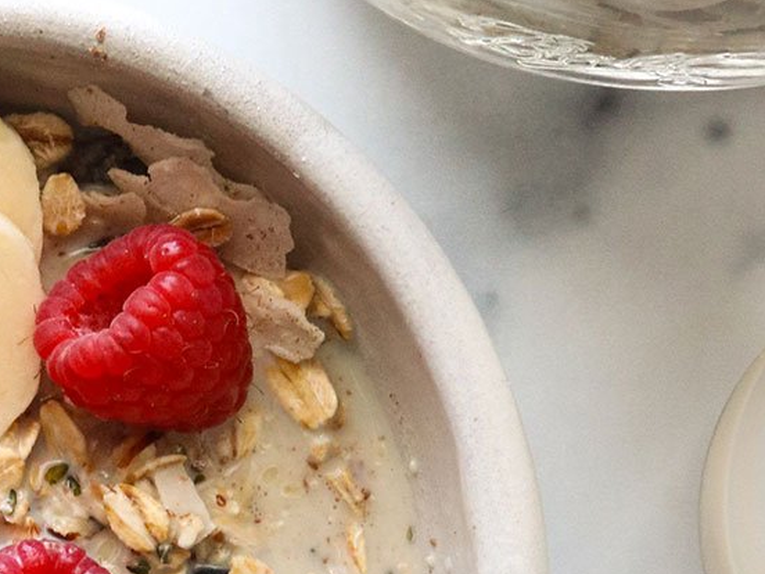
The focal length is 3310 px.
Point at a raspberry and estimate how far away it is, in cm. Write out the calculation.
Pixel: (148, 332)
Opposite edges: (54, 287), (248, 381)
Span in pixels = sqrt((248 - 54)**2 + (381 - 287)**2) = 216 px
Actual span ~ 2.4 cm
Depth = focal length * actual span / span in pixels = 3310 * 2.4 / 216 = 36.8 cm
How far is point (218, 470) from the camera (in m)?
0.383
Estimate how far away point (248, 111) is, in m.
0.360
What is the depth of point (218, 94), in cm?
36.1
